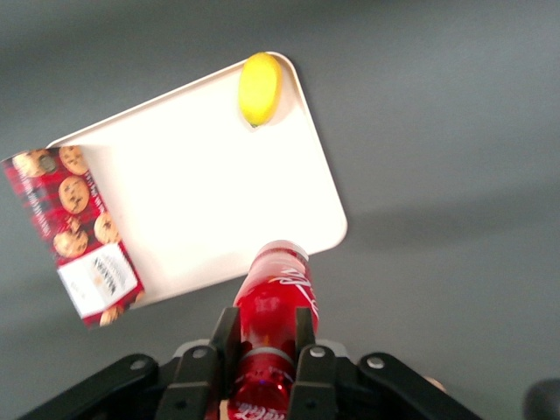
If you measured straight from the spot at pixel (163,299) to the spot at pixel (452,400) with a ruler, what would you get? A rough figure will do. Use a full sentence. The straight-line distance between the spot at pixel (163,299) and the spot at pixel (452,400) is 48 cm.
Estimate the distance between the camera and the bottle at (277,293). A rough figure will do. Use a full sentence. The camera sees the bottle at (277,293) at a depth of 17 cm.
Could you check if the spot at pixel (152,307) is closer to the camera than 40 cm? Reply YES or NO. NO
